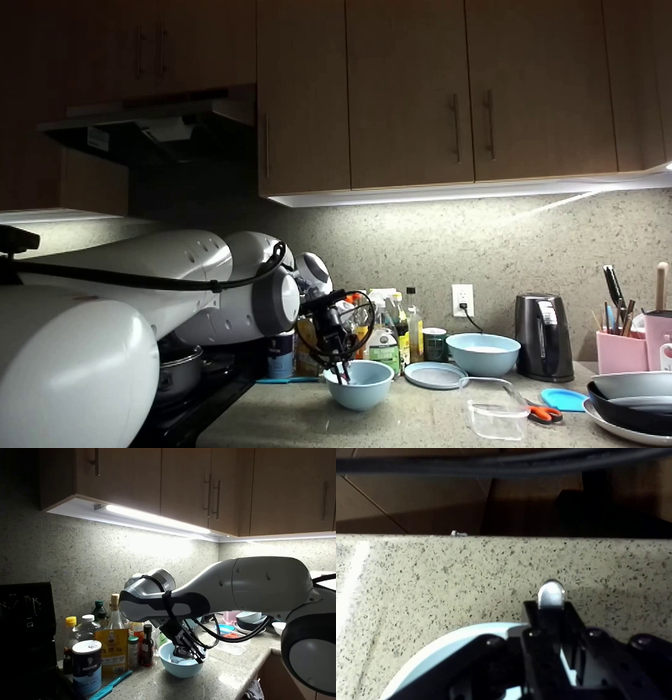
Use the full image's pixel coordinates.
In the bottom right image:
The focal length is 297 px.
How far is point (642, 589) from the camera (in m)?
0.249
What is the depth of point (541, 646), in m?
0.116
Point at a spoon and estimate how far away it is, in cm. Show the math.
Position in the image: (551, 595)
Edge pixels: (551, 580), (551, 608)
Apparent size = 608 - 580 = 28 px
True size ≈ 1.5 cm
Distance = focal length * true size / apparent size = 297 * 1.5 / 28 = 15.9 cm
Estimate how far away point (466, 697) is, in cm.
10.3
